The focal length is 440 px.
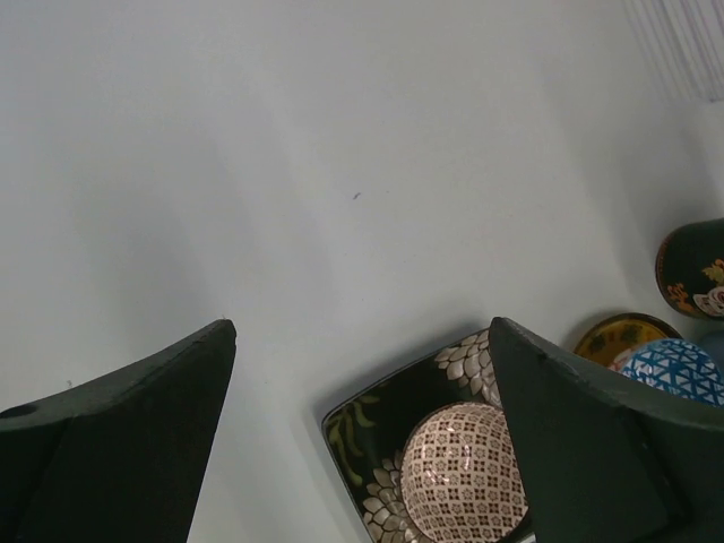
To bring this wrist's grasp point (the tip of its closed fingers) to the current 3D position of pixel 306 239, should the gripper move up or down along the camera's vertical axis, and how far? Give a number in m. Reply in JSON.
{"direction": "up", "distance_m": 0.044}

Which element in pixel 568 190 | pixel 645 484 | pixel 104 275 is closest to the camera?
pixel 645 484

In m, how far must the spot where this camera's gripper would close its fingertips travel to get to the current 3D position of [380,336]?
0.263

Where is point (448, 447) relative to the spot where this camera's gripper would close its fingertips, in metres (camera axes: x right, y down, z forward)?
(0.063, 0.121, 0.190)

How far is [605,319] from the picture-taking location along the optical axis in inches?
17.47

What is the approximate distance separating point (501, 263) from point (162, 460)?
0.382m

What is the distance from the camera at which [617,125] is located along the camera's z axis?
46.0 cm

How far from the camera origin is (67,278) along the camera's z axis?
0.367 m

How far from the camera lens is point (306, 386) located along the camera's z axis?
395 millimetres

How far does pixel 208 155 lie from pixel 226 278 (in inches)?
4.36

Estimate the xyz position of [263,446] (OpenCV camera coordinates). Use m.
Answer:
(-0.094, 0.158, 0.386)

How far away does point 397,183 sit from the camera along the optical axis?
0.419m

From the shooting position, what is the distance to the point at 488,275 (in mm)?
430

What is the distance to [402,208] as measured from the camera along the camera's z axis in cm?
41.9

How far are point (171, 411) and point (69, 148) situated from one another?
36.8 centimetres

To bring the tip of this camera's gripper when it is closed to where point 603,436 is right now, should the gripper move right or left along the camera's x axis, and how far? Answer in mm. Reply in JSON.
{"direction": "right", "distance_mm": 42}

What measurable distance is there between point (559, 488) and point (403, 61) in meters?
0.413

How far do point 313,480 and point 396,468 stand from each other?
7.5 cm

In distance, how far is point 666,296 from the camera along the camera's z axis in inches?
17.78

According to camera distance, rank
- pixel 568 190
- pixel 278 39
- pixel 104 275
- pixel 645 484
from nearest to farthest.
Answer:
pixel 645 484, pixel 104 275, pixel 278 39, pixel 568 190

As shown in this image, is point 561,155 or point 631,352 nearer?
point 631,352

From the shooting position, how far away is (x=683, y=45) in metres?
0.477

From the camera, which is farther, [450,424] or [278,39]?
[278,39]

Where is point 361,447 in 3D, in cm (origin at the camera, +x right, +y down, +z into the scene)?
(-0.7, 15.8, 38.6)

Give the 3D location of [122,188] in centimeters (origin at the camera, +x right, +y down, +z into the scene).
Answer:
(-21.3, -6.8, 37.8)

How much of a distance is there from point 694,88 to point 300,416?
0.532 metres

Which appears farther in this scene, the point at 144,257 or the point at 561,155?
the point at 561,155
